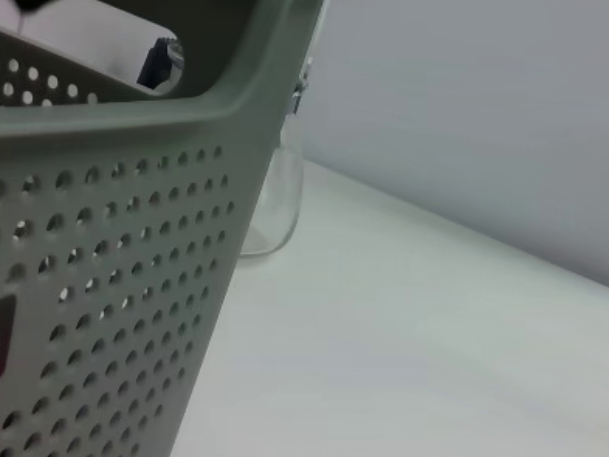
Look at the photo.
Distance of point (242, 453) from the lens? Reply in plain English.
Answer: Approximately 392 millimeters.
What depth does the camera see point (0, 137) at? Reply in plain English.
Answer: Depth: 171 millimeters.
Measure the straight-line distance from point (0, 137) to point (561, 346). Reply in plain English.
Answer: I'd say 514 millimeters.
